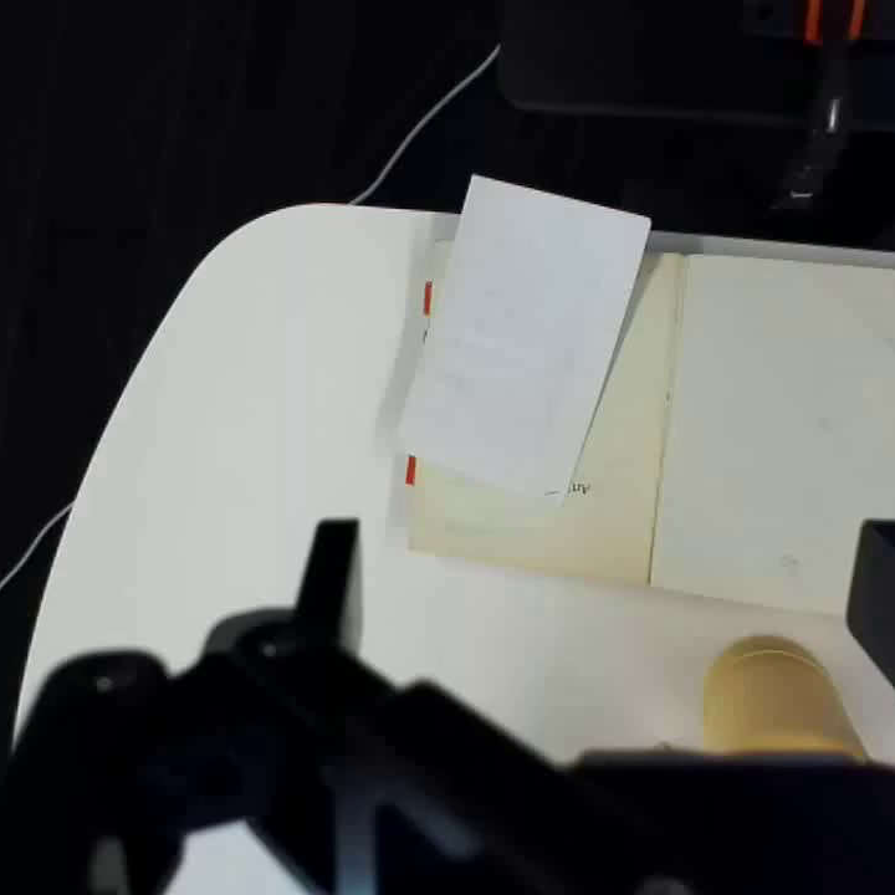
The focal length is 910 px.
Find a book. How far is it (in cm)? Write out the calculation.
Location: (770, 405)
Endpoints: (660, 587), (698, 255)
Span in the image = √((698 - 660)² + (587 - 255)²) = 334 px
Physical span ≈ 23.6 cm
Distance = focal length × physical span / span in the image = 910 × 23.6 / 334 = 64.3 cm
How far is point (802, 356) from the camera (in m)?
0.628
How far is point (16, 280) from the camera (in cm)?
176.8
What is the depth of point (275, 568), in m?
0.776
